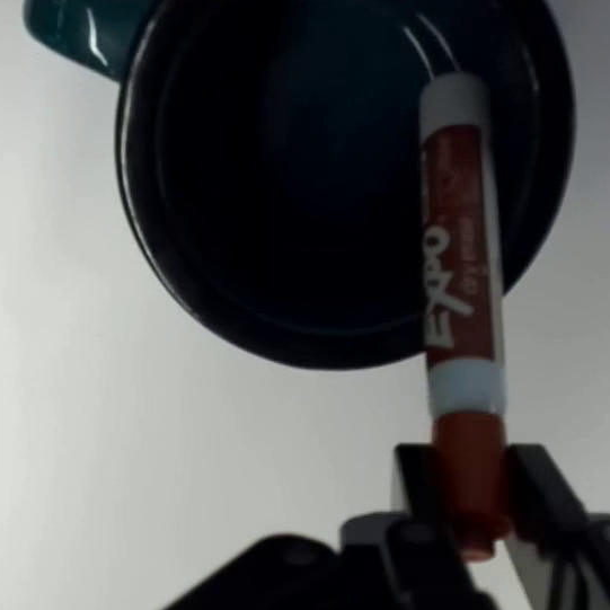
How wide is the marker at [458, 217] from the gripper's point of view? 1.6 centimeters
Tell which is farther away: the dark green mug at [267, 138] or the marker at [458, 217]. the dark green mug
